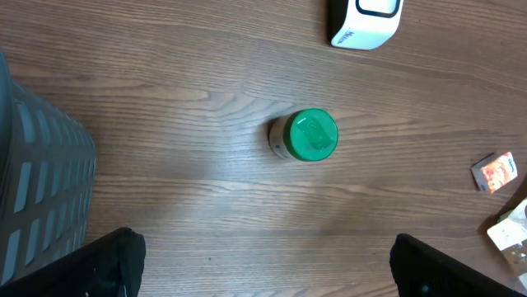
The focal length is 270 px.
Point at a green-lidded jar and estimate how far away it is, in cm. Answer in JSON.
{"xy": [305, 131], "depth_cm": 32.1}
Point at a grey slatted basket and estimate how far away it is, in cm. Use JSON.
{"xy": [48, 153], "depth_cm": 17.4}
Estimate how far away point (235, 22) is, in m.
0.386
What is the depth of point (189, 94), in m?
0.368
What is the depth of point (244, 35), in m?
0.389
